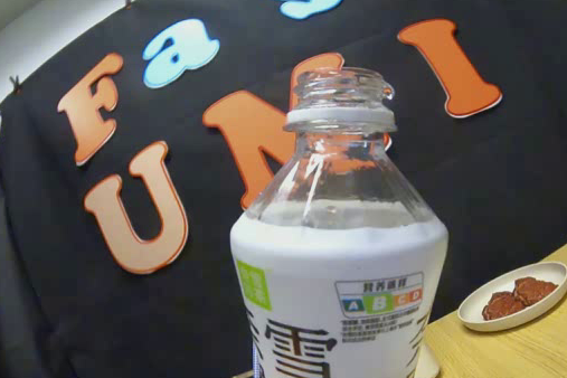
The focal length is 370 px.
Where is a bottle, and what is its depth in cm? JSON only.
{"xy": [340, 234], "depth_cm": 7.9}
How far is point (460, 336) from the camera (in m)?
0.54
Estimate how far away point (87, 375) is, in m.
0.73
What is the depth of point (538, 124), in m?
0.77
